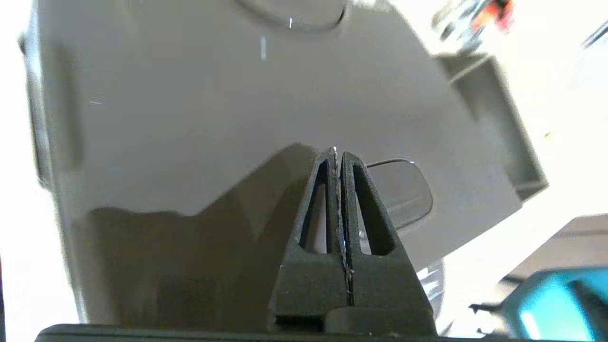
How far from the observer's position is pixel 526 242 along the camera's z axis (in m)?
0.660

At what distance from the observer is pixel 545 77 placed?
0.898 meters

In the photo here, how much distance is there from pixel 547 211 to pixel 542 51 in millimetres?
483

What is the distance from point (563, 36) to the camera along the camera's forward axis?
2.771 ft

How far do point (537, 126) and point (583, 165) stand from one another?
16.9 centimetres

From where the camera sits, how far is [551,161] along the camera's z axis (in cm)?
81.2

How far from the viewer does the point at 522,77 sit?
917 millimetres

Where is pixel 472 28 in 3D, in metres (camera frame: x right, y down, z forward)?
(0.367, -0.325, 0.680)

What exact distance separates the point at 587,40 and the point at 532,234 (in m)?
0.555

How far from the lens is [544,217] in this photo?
0.721 m

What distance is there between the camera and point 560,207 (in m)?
0.761

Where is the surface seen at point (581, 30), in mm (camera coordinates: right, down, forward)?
(724, -381, 812)

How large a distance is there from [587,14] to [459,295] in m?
0.817

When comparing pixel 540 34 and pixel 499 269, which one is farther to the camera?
pixel 540 34

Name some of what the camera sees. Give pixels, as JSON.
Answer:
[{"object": "oval release button", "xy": [403, 190]}]

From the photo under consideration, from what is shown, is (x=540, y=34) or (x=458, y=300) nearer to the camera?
(x=458, y=300)

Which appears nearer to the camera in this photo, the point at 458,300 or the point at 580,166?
the point at 458,300

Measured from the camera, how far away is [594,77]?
0.813 metres
